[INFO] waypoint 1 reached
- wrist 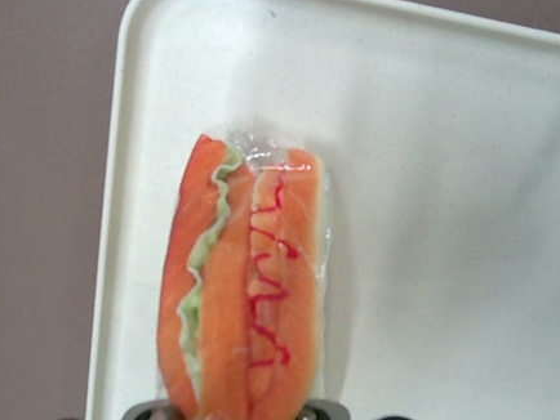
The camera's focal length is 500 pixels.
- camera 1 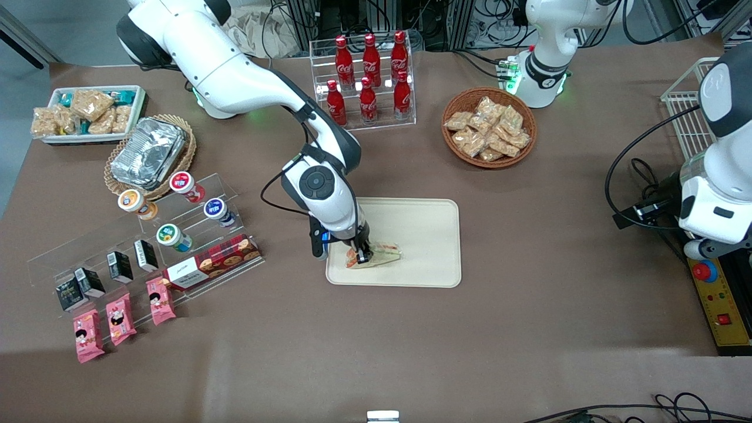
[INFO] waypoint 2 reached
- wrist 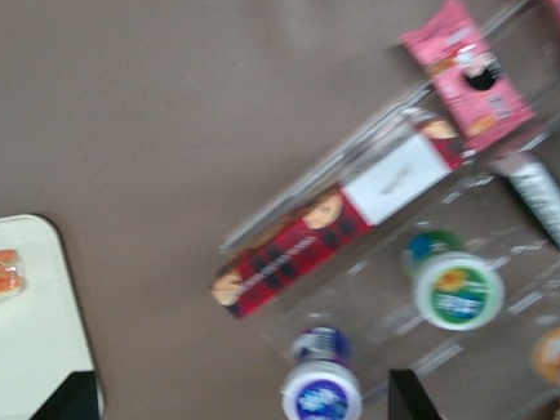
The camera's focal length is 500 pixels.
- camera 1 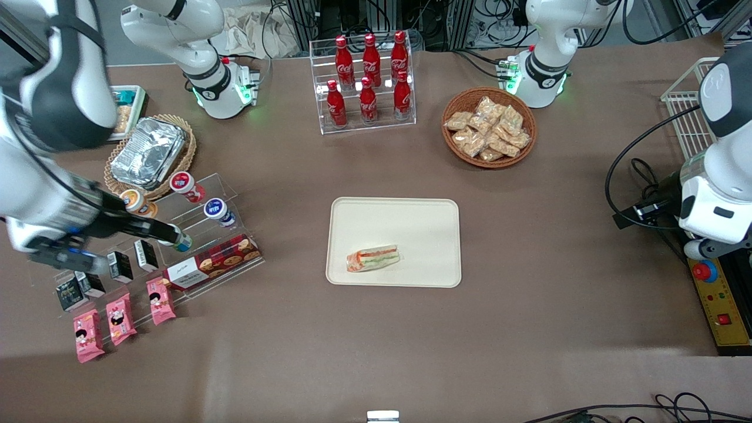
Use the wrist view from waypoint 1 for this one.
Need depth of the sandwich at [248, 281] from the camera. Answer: 13.9 centimeters.
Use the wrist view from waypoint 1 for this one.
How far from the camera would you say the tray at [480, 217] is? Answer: 20.8 centimeters.
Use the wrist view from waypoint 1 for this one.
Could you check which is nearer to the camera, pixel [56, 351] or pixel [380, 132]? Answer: Pixel [380, 132].
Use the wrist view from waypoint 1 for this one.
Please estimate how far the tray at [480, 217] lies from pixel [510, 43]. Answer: 7.0 centimeters.
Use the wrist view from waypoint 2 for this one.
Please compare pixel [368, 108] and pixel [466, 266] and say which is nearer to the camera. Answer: Pixel [466, 266].
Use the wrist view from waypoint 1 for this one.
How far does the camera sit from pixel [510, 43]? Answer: 18.5 centimeters.
